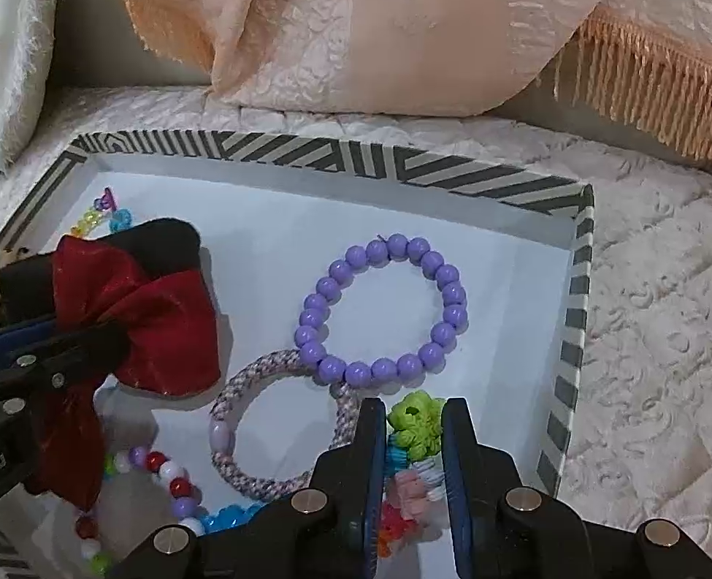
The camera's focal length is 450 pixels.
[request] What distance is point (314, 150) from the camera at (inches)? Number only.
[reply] 7.8
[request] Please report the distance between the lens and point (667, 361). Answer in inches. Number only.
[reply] 5.5
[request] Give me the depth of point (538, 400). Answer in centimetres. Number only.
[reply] 14.2
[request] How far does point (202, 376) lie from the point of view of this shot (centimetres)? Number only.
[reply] 16.5
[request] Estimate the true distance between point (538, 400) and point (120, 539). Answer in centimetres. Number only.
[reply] 17.2
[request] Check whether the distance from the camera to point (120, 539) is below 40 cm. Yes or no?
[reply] yes
